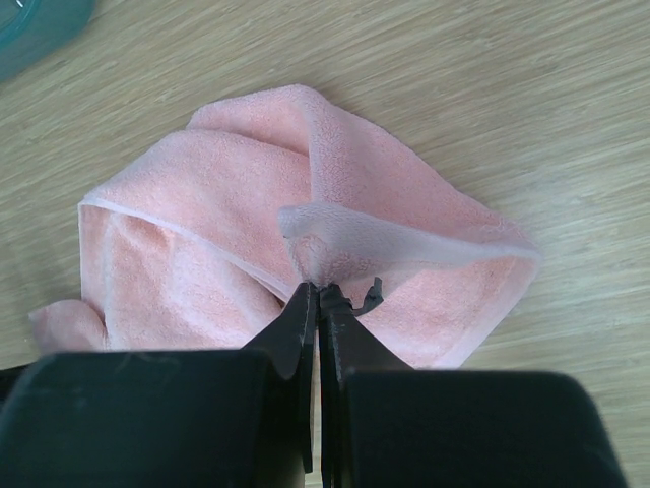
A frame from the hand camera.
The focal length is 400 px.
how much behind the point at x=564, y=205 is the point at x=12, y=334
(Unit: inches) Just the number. 6.5
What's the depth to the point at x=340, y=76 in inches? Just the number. 11.7
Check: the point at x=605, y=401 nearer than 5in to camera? No.
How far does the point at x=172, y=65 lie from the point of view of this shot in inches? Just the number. 13.1
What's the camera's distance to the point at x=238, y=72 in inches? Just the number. 12.5
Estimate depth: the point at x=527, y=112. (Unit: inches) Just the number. 10.5
